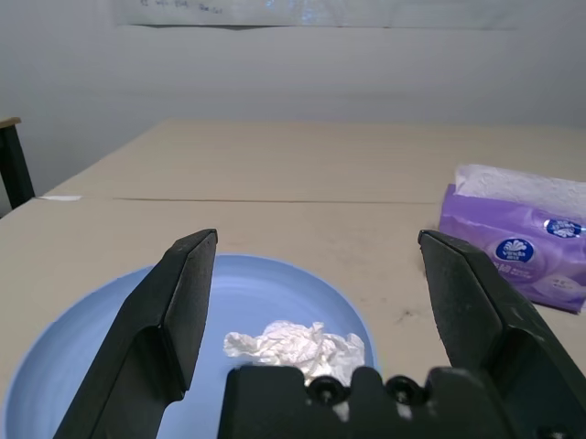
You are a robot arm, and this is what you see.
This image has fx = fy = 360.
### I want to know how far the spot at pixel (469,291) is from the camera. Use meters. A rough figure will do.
0.09 meters

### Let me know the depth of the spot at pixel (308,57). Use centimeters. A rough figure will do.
142 centimeters

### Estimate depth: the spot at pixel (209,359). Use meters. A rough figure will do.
0.22 meters

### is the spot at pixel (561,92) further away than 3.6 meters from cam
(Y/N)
N

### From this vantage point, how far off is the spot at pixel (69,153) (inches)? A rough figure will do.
61 inches

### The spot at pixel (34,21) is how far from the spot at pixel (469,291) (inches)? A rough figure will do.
70 inches

